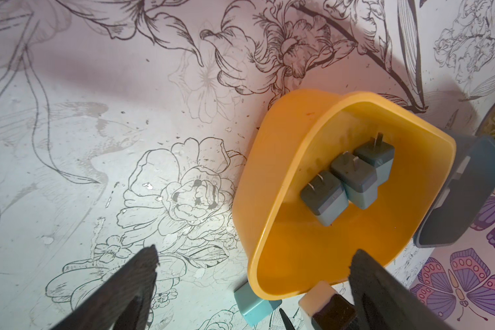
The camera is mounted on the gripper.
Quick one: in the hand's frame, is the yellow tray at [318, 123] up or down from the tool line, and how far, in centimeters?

up by 3.9

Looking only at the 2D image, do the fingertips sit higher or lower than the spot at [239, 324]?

higher

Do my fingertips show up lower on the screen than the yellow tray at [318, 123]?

yes

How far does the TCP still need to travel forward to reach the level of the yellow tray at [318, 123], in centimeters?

5.1

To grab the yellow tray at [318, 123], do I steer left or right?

right

